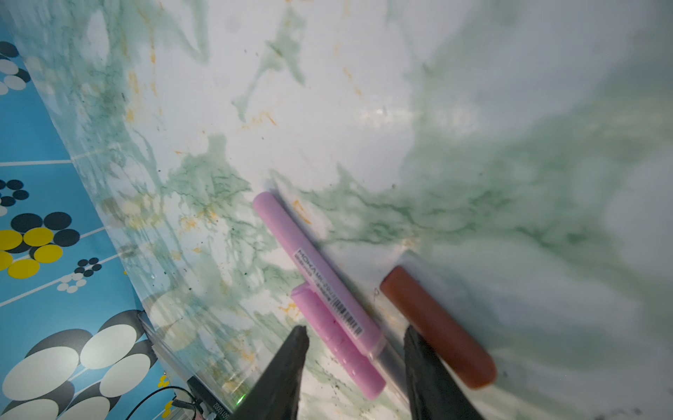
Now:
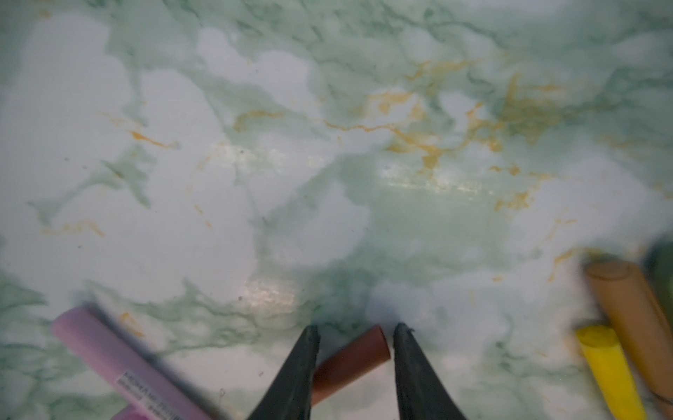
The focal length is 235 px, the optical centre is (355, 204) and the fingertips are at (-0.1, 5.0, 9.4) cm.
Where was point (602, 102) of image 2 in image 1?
out of view
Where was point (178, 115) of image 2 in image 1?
out of view
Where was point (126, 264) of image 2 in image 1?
[293, 152]
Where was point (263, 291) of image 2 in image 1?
[421, 178]
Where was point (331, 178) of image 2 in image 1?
out of view
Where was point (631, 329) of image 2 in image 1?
out of view
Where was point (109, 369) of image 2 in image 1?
[289, 245]
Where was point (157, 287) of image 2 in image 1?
[317, 175]
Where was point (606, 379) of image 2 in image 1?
out of view
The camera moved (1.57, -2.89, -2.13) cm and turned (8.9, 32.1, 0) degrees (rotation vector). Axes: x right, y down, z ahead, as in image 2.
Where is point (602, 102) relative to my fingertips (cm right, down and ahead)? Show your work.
In image 1: out of view, so can't triangulate
Depth: about 7.8 cm
Right of the camera: about 8.1 cm
Down from the camera: about -3.2 cm
From the fingertips = (right, down, depth) - fingertips = (8.1, -3.2, 7.8) - (-0.1, 5.0, 9.4) = (8.2, -8.2, -1.6) cm
Between the fingers? no
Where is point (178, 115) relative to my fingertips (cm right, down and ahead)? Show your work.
In image 1: out of view, so can't triangulate
Depth: about 8.0 cm
Right of the camera: about -6.1 cm
Down from the camera: about -2.8 cm
From the fingertips = (right, down, depth) - fingertips = (-6.1, -2.8, 8.0) - (-0.1, 5.0, 9.4) = (-6.0, -7.8, -1.4) cm
Between the fingers? no
